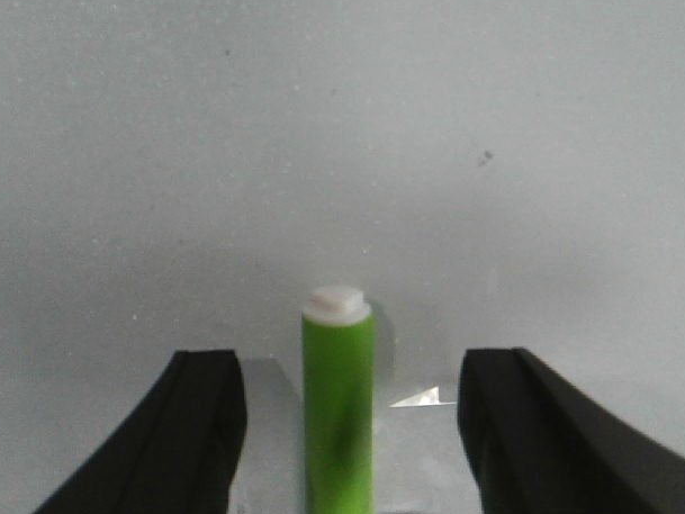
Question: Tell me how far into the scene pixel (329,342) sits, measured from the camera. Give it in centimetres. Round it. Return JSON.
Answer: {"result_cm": 12}

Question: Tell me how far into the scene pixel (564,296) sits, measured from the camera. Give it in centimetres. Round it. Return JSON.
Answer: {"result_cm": 13}

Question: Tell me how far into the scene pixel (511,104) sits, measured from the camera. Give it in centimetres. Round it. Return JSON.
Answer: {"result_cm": 12}

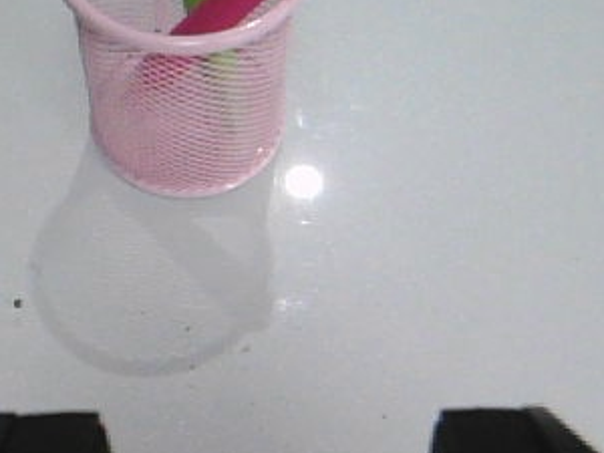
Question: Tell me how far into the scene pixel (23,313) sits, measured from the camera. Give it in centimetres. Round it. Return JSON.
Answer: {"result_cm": 37}

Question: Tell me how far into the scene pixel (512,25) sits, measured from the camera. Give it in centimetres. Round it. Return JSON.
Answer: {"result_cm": 46}

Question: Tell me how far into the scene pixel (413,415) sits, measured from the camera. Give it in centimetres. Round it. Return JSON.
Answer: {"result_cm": 36}

